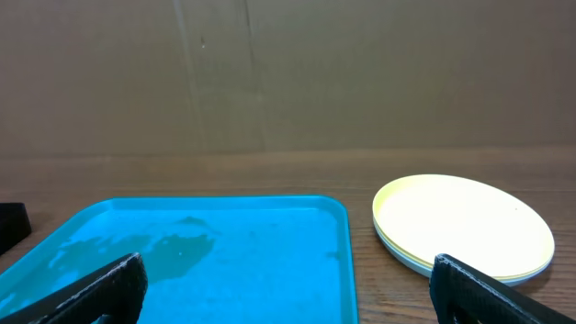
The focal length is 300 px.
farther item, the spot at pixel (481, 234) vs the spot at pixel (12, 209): the spot at pixel (12, 209)
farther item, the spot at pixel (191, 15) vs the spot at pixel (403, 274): the spot at pixel (191, 15)
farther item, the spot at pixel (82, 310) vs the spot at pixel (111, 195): the spot at pixel (111, 195)
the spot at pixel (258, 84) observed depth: 60.3 cm
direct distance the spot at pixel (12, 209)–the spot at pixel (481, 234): 64.7 cm
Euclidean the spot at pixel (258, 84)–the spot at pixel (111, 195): 34.7 cm
